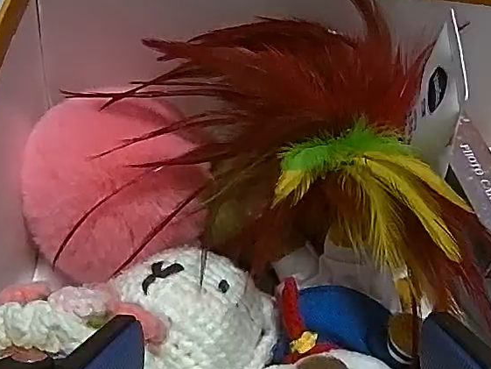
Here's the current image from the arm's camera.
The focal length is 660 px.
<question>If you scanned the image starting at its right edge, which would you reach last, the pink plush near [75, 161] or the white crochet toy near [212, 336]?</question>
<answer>the pink plush</answer>
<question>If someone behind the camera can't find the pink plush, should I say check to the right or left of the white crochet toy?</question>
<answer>left</answer>
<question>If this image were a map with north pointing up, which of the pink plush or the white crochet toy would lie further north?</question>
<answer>the pink plush</answer>
